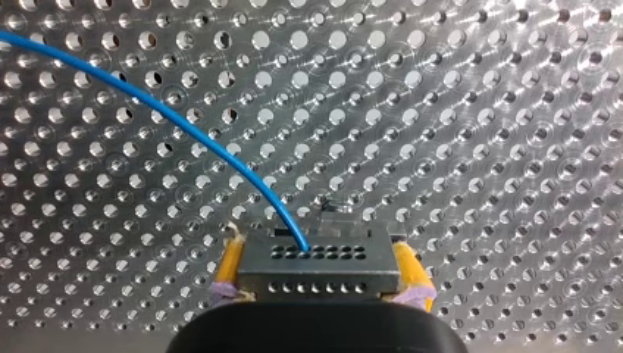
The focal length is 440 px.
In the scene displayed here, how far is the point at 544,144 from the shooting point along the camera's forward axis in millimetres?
251

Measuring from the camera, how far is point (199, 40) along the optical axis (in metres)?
0.24

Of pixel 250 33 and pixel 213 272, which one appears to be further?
pixel 213 272

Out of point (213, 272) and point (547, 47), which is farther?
point (213, 272)

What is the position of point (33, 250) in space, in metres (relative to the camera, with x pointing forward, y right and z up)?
(0.296, -0.187, -0.041)

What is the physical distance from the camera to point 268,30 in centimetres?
23.3

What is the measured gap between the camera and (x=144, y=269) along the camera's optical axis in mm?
299

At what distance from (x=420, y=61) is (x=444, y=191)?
78 mm

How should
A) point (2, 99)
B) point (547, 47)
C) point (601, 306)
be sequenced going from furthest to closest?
point (601, 306) → point (2, 99) → point (547, 47)

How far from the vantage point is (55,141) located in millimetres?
264

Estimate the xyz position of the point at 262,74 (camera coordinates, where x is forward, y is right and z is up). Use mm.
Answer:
(243, -28, 63)

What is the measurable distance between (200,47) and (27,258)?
18.9cm

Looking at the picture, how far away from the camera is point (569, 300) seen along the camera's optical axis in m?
0.29

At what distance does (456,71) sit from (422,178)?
6.3 centimetres

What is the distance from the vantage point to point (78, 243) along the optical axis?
0.960ft

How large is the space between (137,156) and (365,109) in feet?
0.45

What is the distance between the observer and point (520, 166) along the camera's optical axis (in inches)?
10.09
